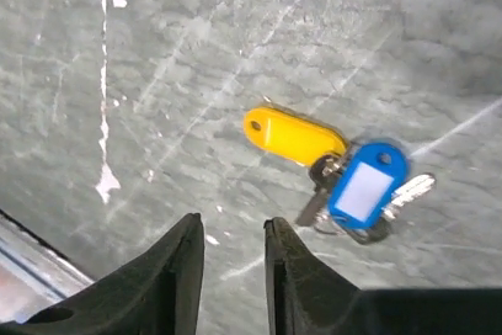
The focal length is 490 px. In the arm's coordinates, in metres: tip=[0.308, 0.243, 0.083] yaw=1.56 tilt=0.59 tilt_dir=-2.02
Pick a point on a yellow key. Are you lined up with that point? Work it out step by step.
Yellow key: pixel (294, 136)
Going straight down, the gripper lands at: (336, 115)
Gap right in the image ≈ -0.017 m
Gap up in the image ≈ -0.014 m
Image right, in the arm's axes = (cos(yaw), sin(yaw)) = (cos(1.56), sin(1.56)) = (0.011, 1.000)
Image up, in the arm's axes = (-sin(yaw), cos(yaw)) = (-1.000, 0.011)
Move = gap right · image right + gap up · image up = -0.017 · (0.011, 1.000) + (-0.014) · (-1.000, 0.011) = (0.014, -0.017) m
New position = tip + move = (0.308, 0.243) + (0.014, -0.017) = (0.322, 0.226) m
Distance to move = √(0.014² + (-0.017)²) = 0.022 m
Lined up (within 0.02 m)? 0.022 ≥ 0.02, so no
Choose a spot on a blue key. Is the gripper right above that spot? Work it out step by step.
Blue key: pixel (367, 186)
Going straight down, the gripper lands at: (336, 115)
Gap right in the image ≈ 0.019 m
Gap up in the image ≈ -0.027 m
Image right, in the arm's axes = (cos(yaw), sin(yaw)) = (cos(1.56), sin(1.56)) = (0.011, 1.000)
Image up, in the arm's axes = (-sin(yaw), cos(yaw)) = (-1.000, 0.011)
Move = gap right · image right + gap up · image up = 0.019 · (0.011, 1.000) + (-0.027) · (-1.000, 0.011) = (0.027, 0.019) m
New position = tip + move = (0.308, 0.243) + (0.027, 0.019) = (0.335, 0.262) m
Distance to move = √(0.027² + 0.019²) = 0.033 m
Lined up (within 0.02 m)? 0.033 ≥ 0.02, so no
